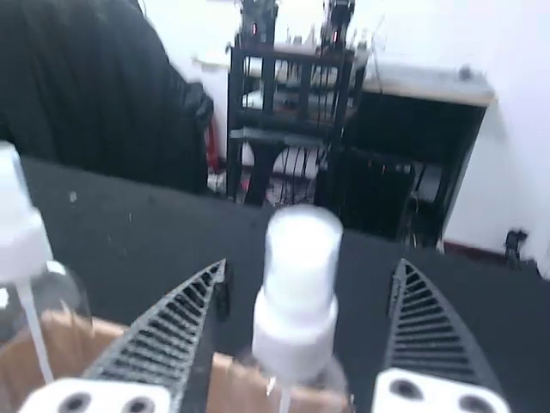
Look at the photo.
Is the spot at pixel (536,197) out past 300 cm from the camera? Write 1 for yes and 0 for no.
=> 0
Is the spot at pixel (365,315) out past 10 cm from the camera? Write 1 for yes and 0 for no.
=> 1
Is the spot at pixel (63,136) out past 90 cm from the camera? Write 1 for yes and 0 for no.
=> 0
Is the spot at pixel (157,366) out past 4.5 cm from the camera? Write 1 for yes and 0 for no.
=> 1
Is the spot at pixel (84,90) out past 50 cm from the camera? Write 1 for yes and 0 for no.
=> 1
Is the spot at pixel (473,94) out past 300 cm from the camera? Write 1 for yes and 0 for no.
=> 0
